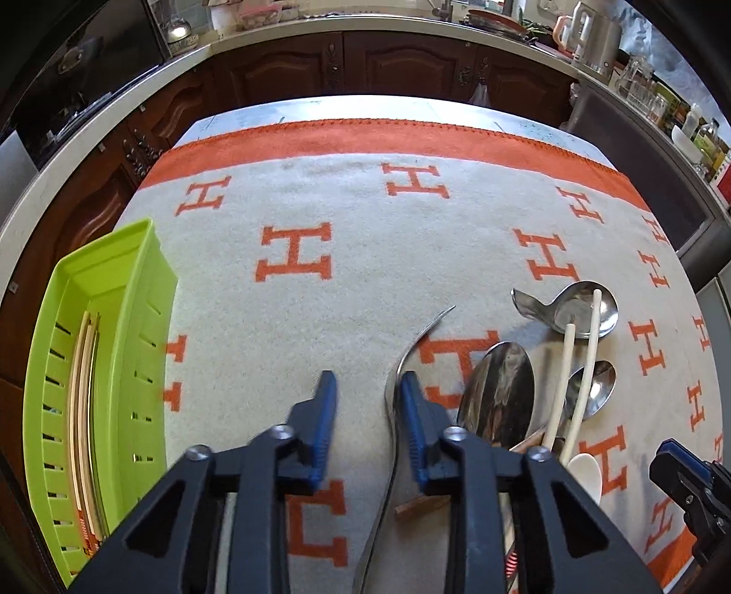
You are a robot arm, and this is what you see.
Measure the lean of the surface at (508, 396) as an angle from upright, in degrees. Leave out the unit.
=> 71
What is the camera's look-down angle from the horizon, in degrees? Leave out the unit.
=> 60
